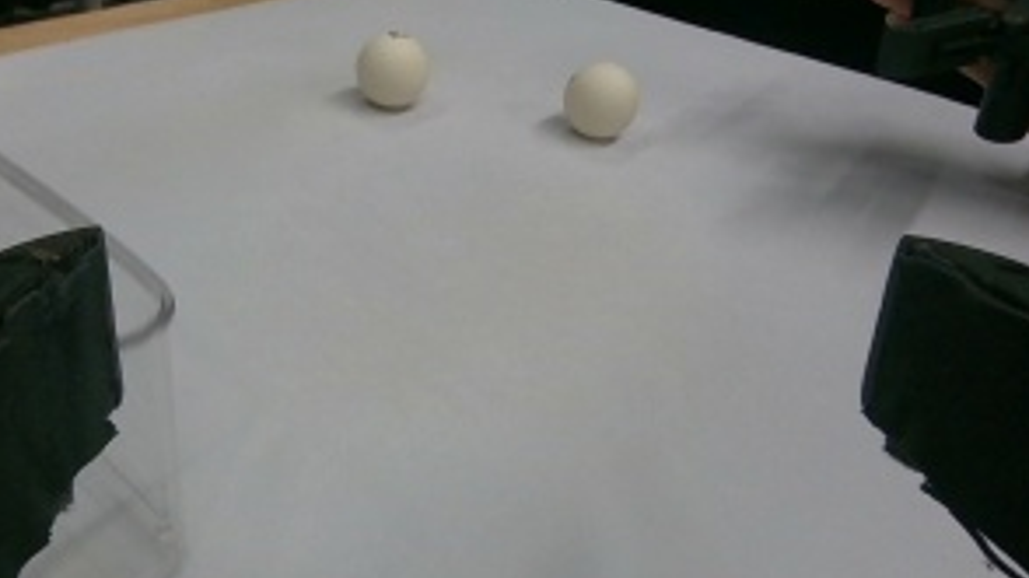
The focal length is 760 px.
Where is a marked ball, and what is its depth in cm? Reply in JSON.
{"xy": [390, 71], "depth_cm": 40.3}
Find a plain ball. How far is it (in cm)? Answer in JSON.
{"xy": [600, 103], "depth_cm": 39.7}
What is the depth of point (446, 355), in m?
0.261
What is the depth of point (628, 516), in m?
0.214
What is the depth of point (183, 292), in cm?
27.4
